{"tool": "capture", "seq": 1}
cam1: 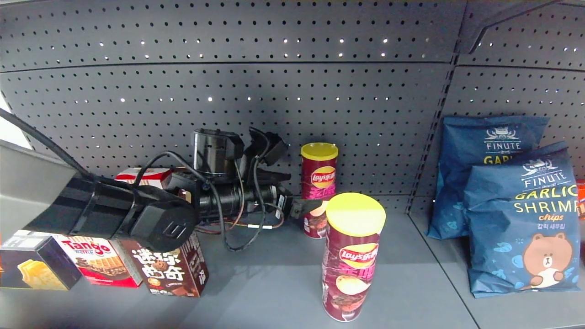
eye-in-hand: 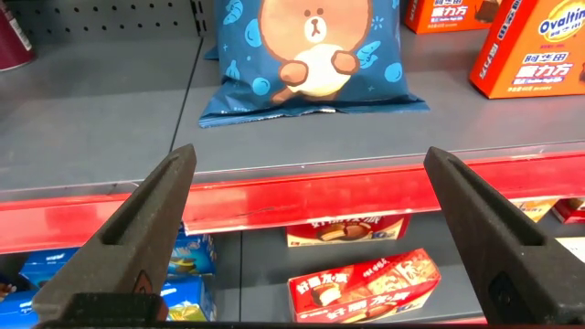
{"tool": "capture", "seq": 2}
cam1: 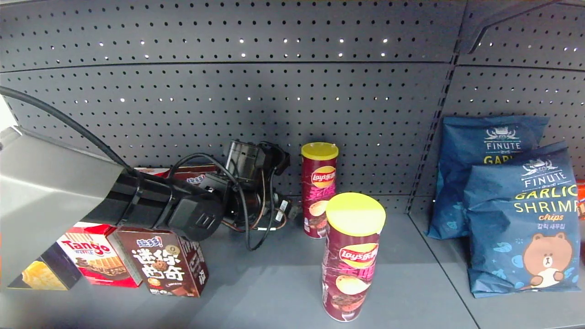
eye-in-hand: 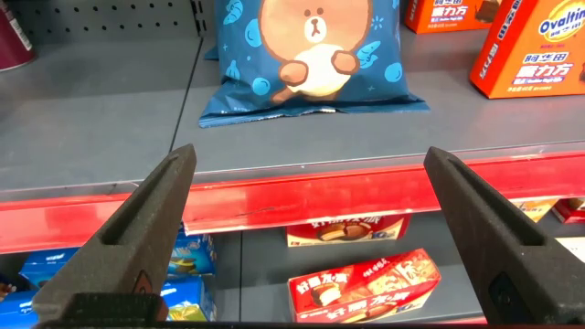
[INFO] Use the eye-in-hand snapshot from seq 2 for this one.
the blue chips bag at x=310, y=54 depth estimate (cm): 26.3
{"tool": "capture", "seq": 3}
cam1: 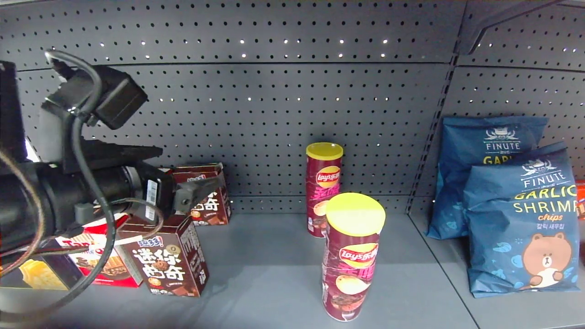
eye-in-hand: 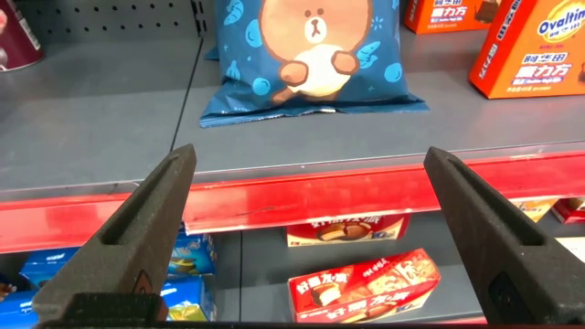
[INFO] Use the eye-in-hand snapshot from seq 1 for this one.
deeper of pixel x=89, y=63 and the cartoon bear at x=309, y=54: pixel x=89, y=63
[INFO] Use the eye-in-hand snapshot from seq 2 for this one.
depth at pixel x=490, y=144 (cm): 24.9
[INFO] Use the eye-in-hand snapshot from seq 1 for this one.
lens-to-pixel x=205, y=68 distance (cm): 37.1
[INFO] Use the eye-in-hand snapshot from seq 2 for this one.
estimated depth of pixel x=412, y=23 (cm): 43.2
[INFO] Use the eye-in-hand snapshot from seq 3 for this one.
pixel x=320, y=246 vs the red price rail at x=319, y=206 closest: red price rail at x=319, y=206
